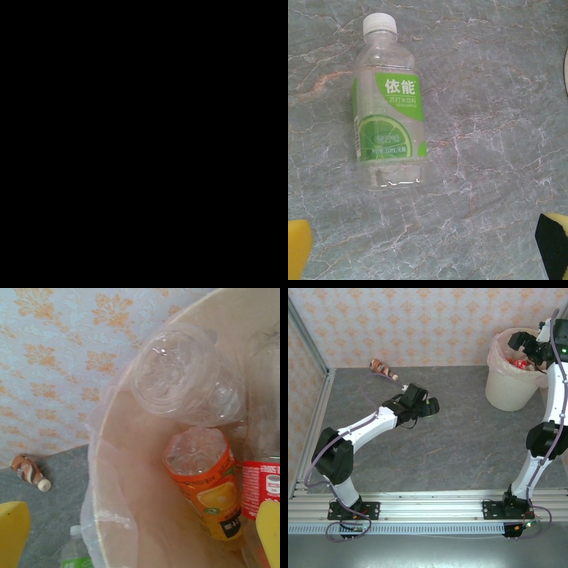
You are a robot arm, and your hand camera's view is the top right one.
(1) Report the distance the green label at x=389, y=105 lies ahead of the fingertips along the gripper's heading. In mm, please.
Solution: 110
(2) Lateral shift needed to align the end effector with the green label at x=389, y=105? In mm, please. Positive means right.
Solution: -28
